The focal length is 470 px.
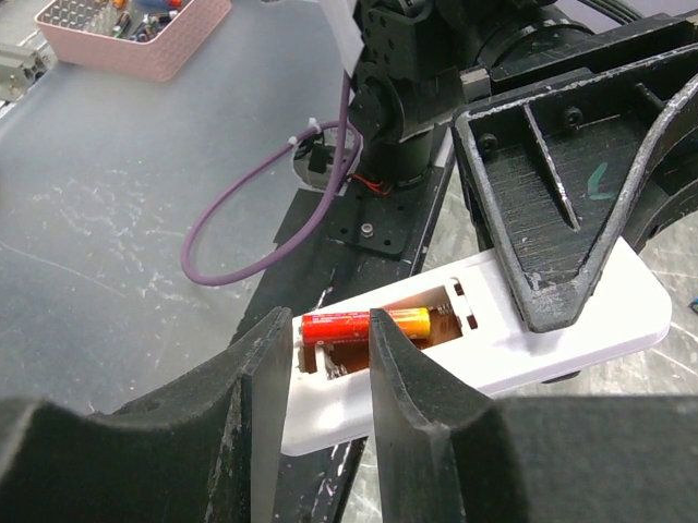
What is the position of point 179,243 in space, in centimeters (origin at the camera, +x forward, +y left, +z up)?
(43.2, 15.5, 1.6)

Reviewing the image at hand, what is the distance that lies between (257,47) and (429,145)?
0.297 m

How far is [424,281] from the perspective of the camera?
16.2 centimetres

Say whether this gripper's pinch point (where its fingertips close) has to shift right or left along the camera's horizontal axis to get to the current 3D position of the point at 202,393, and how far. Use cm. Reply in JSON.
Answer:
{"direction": "left", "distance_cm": 1.9}

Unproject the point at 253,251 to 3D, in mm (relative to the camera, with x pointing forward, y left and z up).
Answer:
(422, 85, 9)

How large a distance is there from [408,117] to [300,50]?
300mm

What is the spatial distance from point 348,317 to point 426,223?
286 millimetres

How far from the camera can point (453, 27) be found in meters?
0.258

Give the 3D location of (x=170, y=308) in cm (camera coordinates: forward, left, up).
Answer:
(39.6, 15.0, -4.0)

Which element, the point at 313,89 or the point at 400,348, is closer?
the point at 400,348

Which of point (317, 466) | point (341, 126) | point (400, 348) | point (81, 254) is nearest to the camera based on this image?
point (400, 348)

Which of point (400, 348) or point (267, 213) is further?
point (267, 213)

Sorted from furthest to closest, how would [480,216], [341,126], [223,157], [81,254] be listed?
1. [223,157]
2. [81,254]
3. [341,126]
4. [480,216]

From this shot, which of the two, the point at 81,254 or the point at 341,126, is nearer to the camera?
the point at 341,126

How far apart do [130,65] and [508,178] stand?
0.539m

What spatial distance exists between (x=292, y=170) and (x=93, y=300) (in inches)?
8.50

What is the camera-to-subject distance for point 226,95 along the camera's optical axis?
0.537 metres

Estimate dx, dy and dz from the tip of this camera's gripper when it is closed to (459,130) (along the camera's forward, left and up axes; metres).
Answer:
(0.019, -0.046, 0.065)

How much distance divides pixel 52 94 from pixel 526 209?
60.8 centimetres

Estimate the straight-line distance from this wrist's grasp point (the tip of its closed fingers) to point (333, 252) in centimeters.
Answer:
26.9

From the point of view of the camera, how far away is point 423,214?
43.3 centimetres

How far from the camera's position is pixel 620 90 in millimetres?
162

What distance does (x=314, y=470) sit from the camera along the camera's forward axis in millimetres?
328

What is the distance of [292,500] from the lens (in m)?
0.317

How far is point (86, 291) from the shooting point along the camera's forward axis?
1.345ft

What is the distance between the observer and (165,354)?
375mm

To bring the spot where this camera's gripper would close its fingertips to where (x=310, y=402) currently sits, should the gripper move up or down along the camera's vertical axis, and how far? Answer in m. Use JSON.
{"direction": "down", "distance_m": 0.027}
